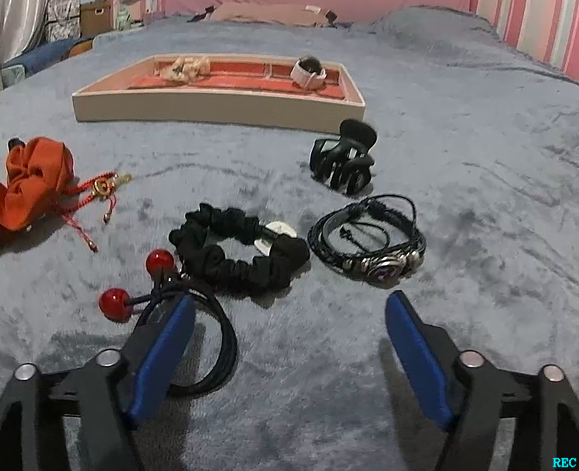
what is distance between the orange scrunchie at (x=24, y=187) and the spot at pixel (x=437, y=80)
75.4 centimetres

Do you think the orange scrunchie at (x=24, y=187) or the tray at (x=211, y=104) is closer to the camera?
the orange scrunchie

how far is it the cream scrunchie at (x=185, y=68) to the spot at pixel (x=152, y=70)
10.4 centimetres

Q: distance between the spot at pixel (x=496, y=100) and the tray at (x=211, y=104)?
52.5 centimetres

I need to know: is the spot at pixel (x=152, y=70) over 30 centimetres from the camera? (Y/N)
Y

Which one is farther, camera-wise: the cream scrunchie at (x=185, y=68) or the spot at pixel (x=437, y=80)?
the spot at pixel (x=437, y=80)

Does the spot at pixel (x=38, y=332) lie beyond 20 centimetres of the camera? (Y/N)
N

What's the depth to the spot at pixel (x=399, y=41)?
110.3 centimetres

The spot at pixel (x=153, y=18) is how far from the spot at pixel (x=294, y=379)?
228.0 centimetres

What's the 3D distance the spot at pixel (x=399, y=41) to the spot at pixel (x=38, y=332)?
145.4 centimetres

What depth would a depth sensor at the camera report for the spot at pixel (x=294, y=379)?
12.1 centimetres

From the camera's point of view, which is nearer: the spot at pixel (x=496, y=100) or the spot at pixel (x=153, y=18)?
the spot at pixel (x=496, y=100)

